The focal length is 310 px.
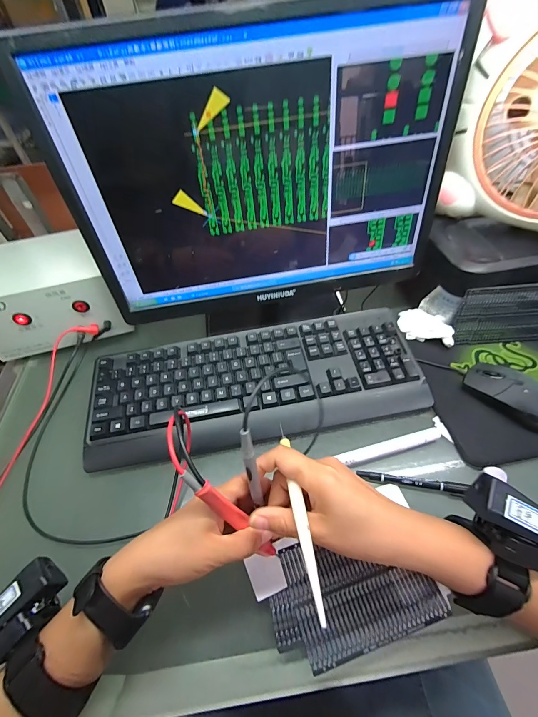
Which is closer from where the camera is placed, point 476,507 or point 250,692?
point 476,507

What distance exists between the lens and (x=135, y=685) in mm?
266

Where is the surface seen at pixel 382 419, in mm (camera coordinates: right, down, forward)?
(147, 79, 403)

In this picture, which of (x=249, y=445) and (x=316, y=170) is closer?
(x=249, y=445)

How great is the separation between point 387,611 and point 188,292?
16.36 inches

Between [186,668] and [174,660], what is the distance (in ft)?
0.04

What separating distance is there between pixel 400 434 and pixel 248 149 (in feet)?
1.22

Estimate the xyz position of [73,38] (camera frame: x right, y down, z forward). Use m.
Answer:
(-0.167, -0.273, 0.266)

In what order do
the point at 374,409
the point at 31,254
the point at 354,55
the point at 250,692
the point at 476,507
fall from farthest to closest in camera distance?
the point at 31,254, the point at 374,409, the point at 354,55, the point at 250,692, the point at 476,507

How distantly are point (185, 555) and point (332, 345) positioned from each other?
0.30 m

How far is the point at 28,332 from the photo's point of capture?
18.26 inches

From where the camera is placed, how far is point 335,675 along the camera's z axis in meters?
0.26

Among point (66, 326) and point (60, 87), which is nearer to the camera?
point (60, 87)

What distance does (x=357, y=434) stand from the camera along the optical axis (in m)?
0.39

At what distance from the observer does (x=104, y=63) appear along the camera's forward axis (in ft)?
0.92

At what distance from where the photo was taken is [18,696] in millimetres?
213

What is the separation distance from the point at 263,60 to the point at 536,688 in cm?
96.9

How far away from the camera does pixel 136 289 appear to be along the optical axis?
0.42 metres

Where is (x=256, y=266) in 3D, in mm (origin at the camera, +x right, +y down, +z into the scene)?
(-27, -197, 665)

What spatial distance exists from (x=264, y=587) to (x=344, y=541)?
111mm

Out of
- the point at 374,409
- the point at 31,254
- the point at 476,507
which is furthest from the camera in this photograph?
the point at 31,254

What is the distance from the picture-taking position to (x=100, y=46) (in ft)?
0.89

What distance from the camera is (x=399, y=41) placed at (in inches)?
11.64
